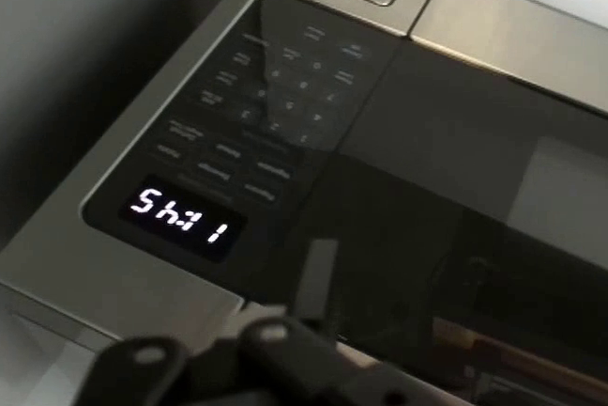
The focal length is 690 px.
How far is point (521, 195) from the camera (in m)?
0.34
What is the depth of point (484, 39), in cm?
38.5
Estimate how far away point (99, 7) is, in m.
0.38
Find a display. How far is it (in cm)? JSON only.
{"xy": [185, 218], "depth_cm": 30.2}
